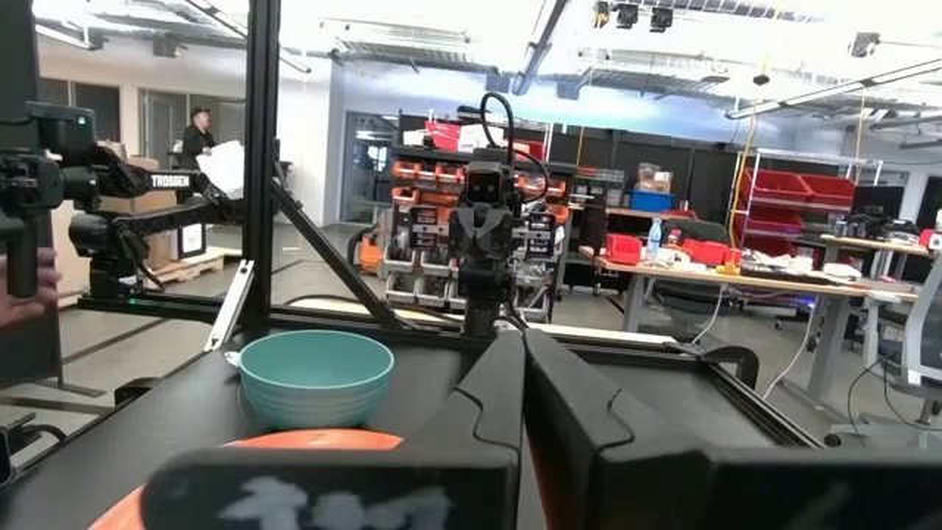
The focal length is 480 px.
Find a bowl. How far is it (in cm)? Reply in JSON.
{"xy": [315, 373], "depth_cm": 53.8}
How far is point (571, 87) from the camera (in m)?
4.41
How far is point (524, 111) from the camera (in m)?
4.38
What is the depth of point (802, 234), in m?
3.50
